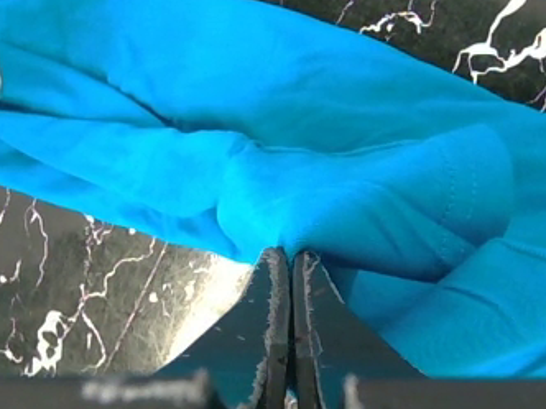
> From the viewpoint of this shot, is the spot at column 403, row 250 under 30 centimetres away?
Yes
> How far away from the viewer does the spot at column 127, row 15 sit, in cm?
43.8 centimetres
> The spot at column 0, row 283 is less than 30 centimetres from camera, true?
No
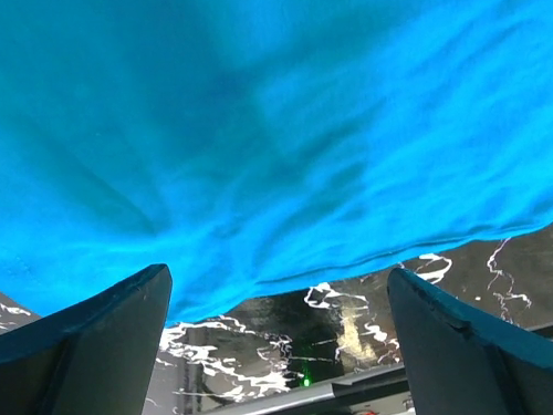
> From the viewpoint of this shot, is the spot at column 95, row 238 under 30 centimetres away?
Yes
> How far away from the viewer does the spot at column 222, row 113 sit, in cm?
12.2 centimetres
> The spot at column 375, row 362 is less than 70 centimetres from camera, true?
Yes
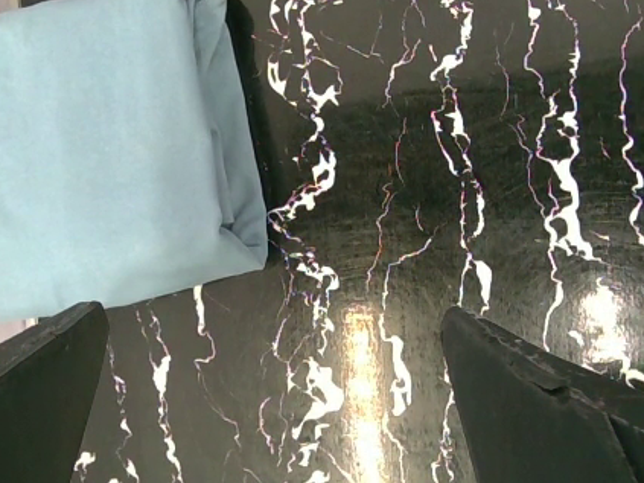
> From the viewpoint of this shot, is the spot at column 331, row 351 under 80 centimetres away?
Yes
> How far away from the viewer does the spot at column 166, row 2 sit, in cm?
36.2 centimetres
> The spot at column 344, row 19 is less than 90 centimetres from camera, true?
Yes
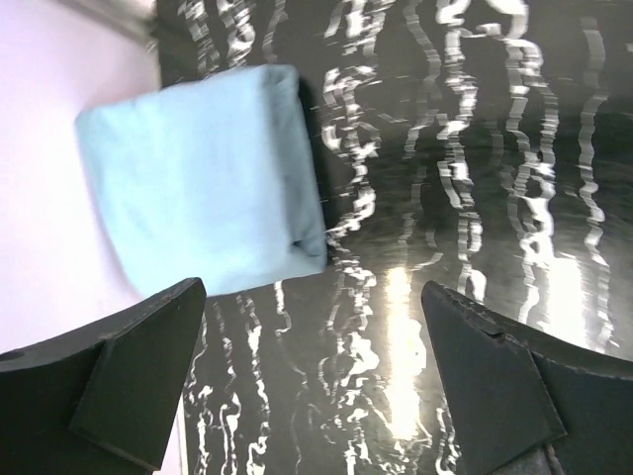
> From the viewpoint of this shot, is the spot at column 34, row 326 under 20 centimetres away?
No
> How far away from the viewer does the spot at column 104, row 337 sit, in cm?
8.8 centimetres
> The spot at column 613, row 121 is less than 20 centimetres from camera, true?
No
